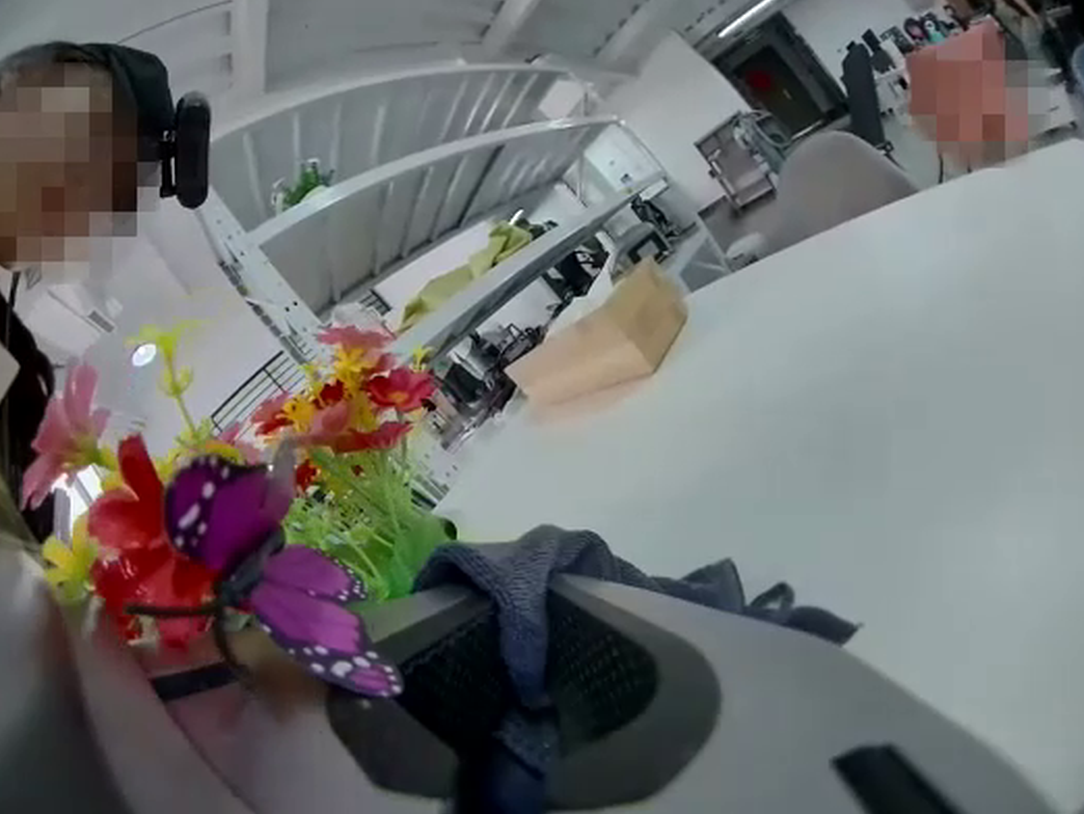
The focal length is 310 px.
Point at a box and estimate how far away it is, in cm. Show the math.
Position in the image: (619, 341)
Opposite edges: (582, 317), (629, 378)
Size in pixels = √((629 - 582)² + (378 - 317)²) = 77 px
Real size ≈ 7.8 cm
Depth = focal length × real size / size in pixels = 310 × 7.8 / 77 = 31.4 cm
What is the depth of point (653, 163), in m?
1.441
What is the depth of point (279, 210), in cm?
59.7
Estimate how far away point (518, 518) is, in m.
0.278
